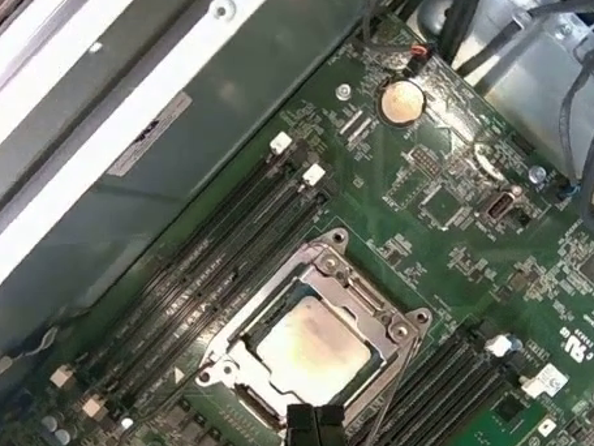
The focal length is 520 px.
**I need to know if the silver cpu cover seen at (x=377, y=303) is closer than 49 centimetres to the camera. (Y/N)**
Y.

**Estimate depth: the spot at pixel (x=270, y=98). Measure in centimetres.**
About 22.5 centimetres.

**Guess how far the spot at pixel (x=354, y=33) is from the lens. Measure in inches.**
About 9.7 inches.

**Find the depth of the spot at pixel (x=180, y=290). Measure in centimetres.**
About 24.8 centimetres.

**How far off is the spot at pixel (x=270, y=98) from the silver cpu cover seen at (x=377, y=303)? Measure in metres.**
About 0.106 metres.

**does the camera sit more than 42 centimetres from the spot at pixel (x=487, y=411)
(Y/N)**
N.

